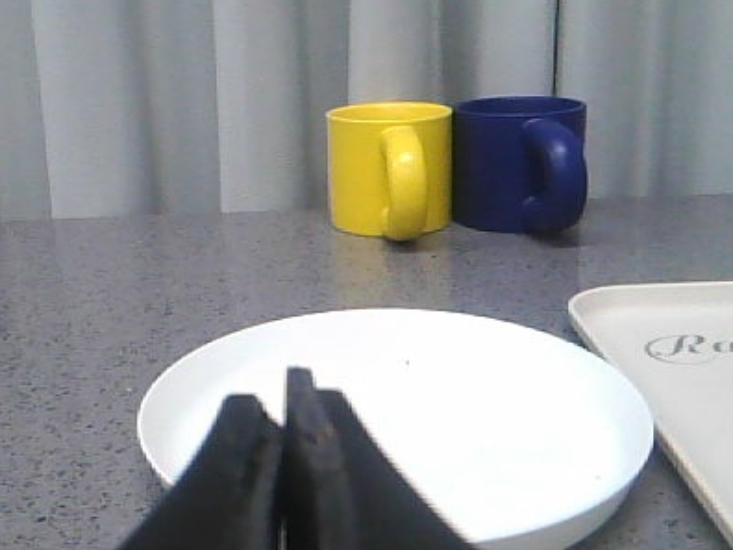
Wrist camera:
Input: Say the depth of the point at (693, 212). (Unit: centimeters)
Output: Around 67 cm
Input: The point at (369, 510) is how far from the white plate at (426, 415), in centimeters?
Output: Around 29 cm
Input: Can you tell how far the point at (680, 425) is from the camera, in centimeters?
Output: Around 37 cm
